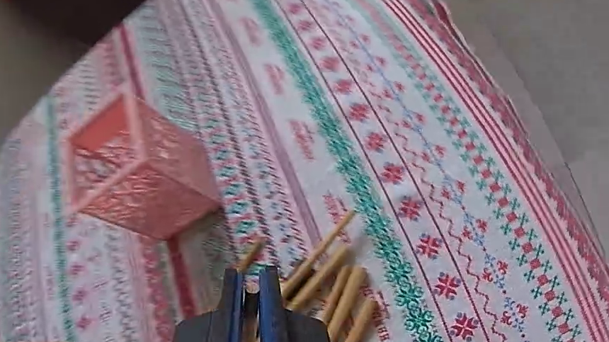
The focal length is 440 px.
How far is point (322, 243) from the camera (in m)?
0.293
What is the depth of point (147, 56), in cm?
47.2
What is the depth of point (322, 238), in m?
0.303
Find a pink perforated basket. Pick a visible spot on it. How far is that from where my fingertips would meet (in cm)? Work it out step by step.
Where the fingertips would meet: pixel (254, 297), depth ≈ 12.9 cm
Pink perforated basket: pixel (138, 173), depth ≈ 28.5 cm
Forward = object depth − fingertip depth = 28.5 − 12.9 = 15.6 cm
Right of the fingertips ≈ -7.6 cm
Down from the fingertips ≈ -3.9 cm
Distance = √(forward² + right² + down²) = √(15.6² + (-7.6)² + (-3.9)²) = 17.8 cm
